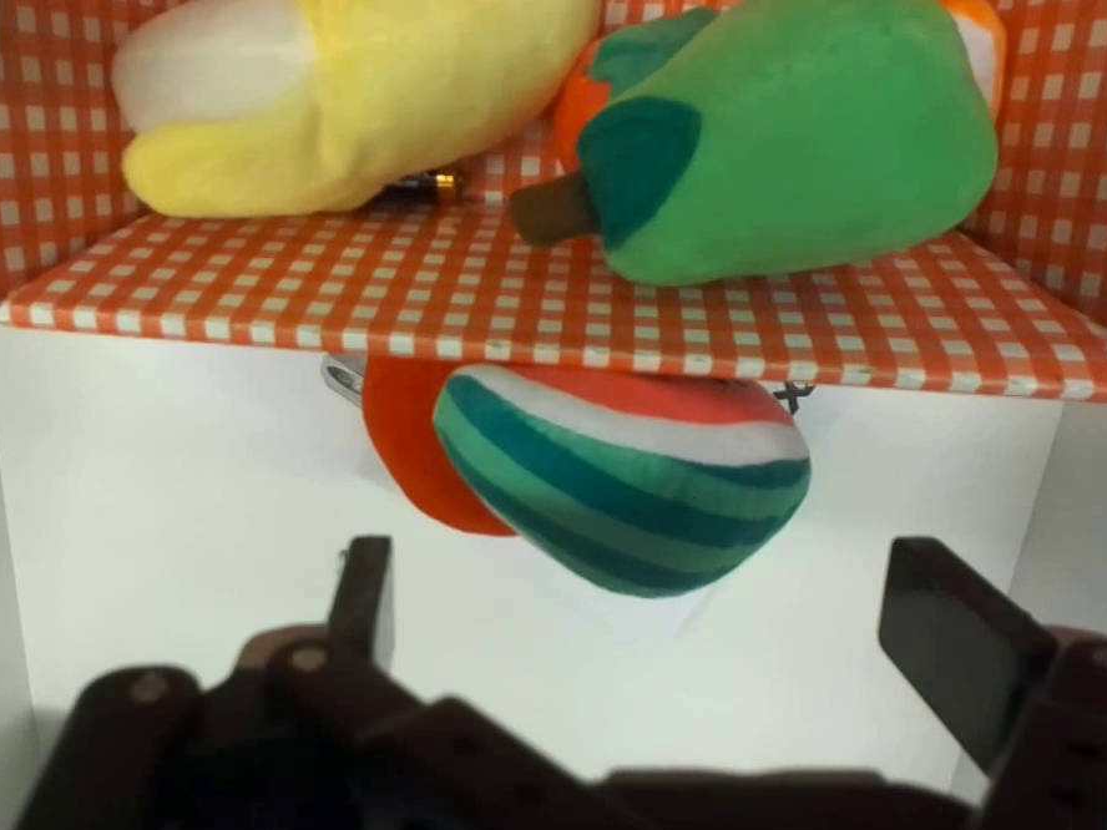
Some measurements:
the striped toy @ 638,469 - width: 5 cm.
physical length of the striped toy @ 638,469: 8 cm.
